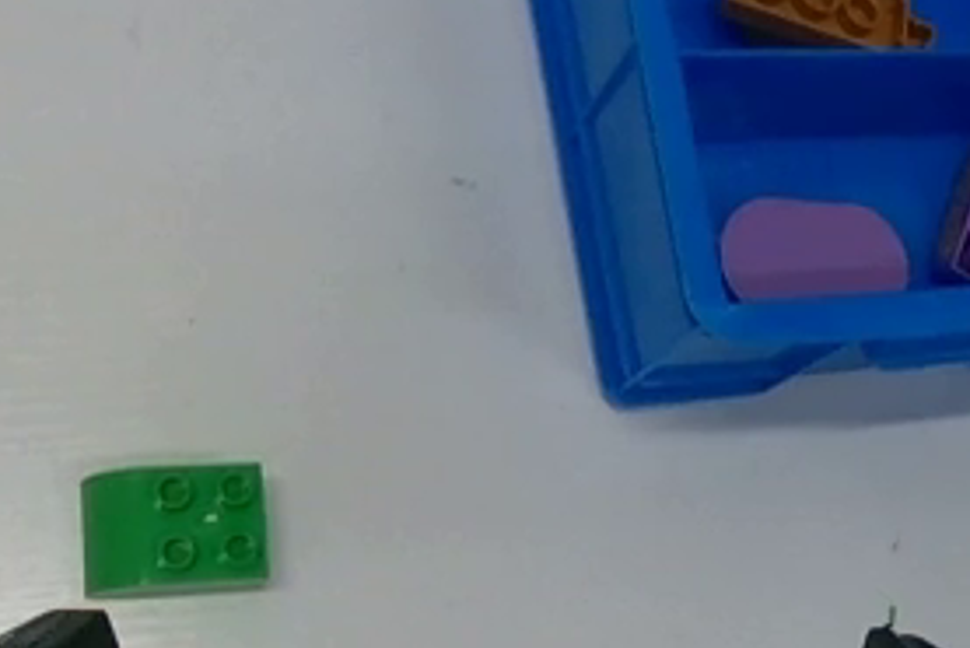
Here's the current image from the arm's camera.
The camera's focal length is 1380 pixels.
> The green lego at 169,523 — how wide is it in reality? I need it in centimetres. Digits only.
4.6
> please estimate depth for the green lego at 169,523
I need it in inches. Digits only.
14.2
